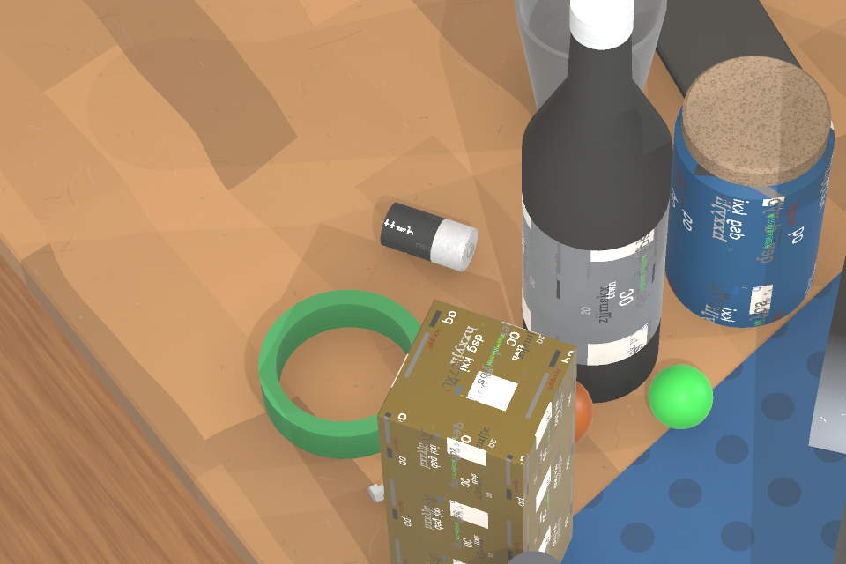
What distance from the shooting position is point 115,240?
1561 mm

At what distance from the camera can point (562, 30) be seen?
1591 mm

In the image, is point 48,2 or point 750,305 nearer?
point 750,305

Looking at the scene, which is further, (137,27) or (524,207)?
(137,27)

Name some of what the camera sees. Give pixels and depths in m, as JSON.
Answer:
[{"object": "jar", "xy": [748, 190], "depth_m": 1.403}, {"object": "bottle", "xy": [597, 208], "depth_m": 1.335}]

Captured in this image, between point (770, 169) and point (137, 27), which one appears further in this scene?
point (137, 27)

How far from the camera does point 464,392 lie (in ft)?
4.168

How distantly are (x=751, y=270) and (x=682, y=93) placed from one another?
0.179 metres

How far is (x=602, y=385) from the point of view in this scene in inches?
58.07

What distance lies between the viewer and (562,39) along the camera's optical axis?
1.596 metres

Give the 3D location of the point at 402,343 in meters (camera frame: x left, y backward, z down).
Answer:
(0.012, -1.508, 0.034)

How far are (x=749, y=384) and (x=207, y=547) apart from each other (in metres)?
0.994

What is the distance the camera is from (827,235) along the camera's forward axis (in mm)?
1546

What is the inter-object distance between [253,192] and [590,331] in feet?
0.826

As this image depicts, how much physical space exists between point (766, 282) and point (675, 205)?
0.217 feet

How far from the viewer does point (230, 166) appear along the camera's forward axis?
1.588m

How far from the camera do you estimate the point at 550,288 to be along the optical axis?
1.409 meters

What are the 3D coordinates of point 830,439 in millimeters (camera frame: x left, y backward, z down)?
(-122, -807, 47)
